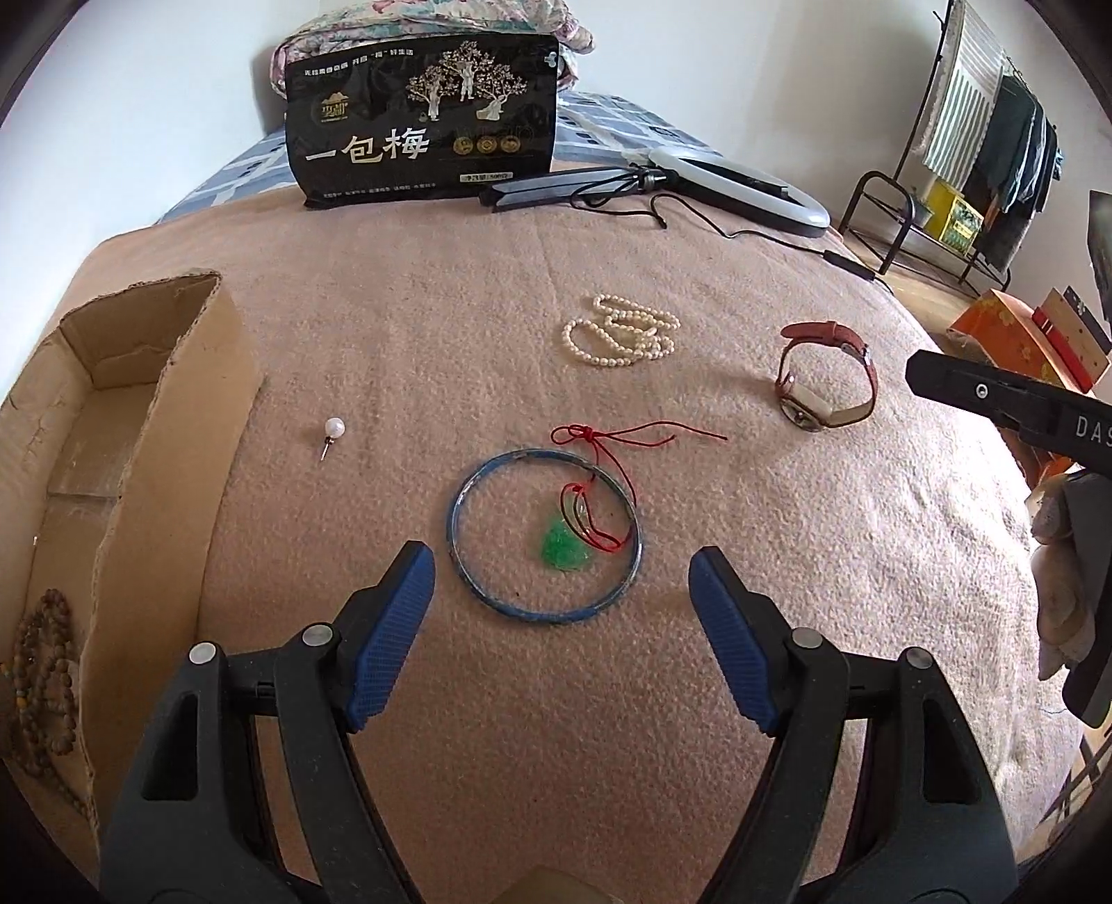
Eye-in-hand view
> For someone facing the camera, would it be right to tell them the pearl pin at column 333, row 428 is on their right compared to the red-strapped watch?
Yes
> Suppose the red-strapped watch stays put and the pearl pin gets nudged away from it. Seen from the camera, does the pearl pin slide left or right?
Left
